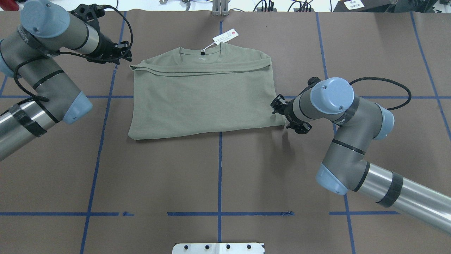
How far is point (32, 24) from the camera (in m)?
0.482
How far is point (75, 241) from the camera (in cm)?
72.5
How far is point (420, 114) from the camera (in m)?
0.886
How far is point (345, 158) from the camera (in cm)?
54.3
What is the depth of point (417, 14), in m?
1.038
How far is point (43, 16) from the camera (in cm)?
48.1
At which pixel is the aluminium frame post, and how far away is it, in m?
(220, 7), 0.991 m
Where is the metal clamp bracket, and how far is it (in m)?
(187, 2), 1.192 m
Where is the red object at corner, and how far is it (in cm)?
(7, 5), 111.0 cm
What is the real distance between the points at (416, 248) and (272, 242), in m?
0.429
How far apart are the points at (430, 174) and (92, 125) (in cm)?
114.8
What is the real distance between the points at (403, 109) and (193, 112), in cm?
75.3
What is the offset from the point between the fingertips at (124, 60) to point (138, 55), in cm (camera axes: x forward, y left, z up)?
14.2, 0.2, 5.6
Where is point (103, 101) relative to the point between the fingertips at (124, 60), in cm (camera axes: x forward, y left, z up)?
7.3, 10.4, -13.0
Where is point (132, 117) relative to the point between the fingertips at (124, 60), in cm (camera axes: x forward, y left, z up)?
4.3, -1.0, -18.7
